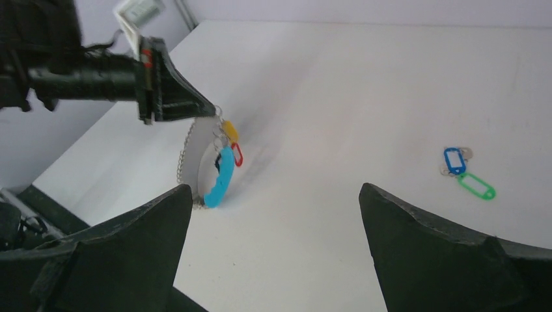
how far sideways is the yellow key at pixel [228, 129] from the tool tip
7.6cm left, roughly.
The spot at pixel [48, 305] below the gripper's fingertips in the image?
Yes.
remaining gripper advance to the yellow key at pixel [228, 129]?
The yellow key at pixel [228, 129] is 23.3cm ahead.
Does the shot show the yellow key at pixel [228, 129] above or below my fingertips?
In the shot, the yellow key at pixel [228, 129] is above the fingertips.
